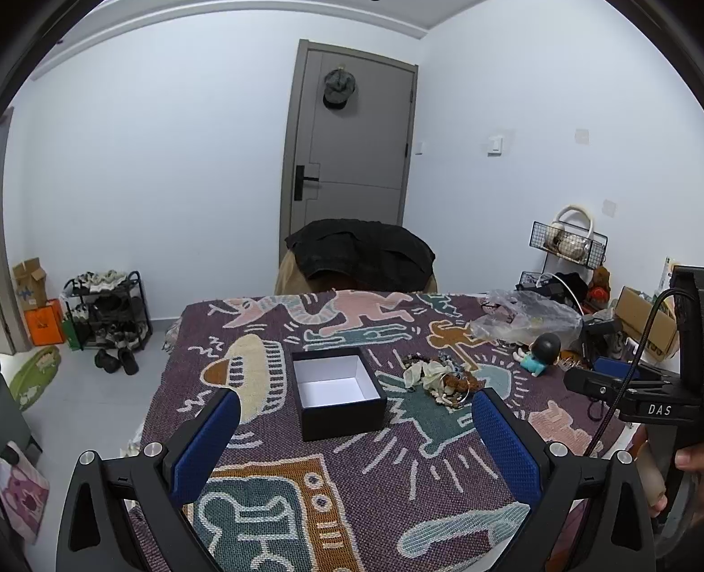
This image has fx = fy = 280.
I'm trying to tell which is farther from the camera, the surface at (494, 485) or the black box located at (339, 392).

the black box located at (339, 392)

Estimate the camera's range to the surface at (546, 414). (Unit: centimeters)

33.8 cm

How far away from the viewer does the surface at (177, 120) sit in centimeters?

126.3 cm

